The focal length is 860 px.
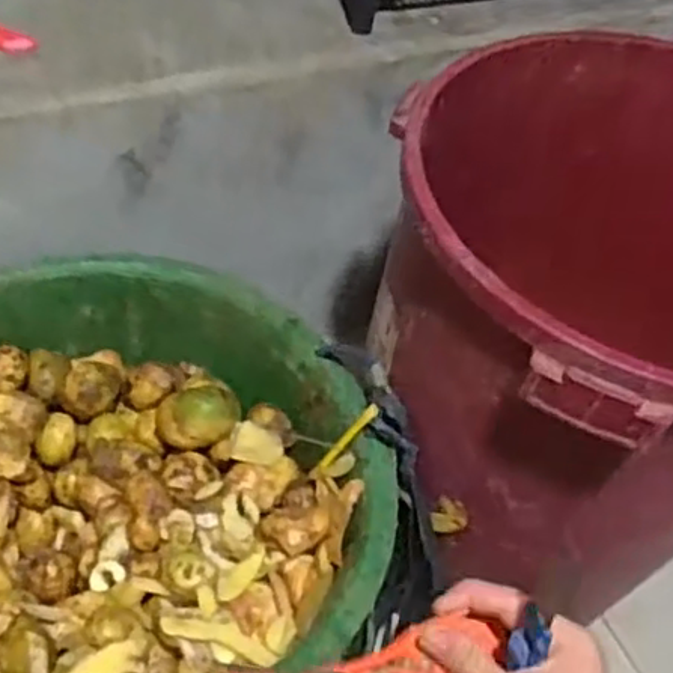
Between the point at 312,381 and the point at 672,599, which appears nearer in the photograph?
the point at 312,381

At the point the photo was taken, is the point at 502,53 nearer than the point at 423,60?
Yes

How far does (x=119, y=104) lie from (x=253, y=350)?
28.9cm

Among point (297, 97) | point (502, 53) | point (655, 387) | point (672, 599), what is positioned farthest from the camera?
point (672, 599)

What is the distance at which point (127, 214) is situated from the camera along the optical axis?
99.9cm

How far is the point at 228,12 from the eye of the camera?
0.999 m

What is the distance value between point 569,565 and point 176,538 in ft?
1.223

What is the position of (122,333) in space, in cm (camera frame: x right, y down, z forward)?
(-24.2, -0.4, 95.5)

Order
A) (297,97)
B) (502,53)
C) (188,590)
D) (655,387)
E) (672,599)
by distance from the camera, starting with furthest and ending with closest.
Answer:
1. (672,599)
2. (297,97)
3. (502,53)
4. (188,590)
5. (655,387)

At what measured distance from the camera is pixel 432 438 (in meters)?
0.806

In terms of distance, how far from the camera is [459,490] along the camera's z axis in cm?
80.6

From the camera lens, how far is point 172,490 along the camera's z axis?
840mm

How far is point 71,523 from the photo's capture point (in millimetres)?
879

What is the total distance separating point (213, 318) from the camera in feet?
3.113

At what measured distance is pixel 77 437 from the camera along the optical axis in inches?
35.34

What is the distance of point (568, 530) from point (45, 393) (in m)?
0.540

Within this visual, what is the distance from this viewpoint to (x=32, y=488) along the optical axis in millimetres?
868

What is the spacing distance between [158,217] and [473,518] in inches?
19.84

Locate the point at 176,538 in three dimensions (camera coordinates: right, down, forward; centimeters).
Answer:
(-15.2, 19.3, 79.7)

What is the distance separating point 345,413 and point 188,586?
0.230 metres

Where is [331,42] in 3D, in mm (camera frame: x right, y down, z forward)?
(-9, -319, 988)

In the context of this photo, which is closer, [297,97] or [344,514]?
[344,514]

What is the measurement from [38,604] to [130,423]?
0.228 m
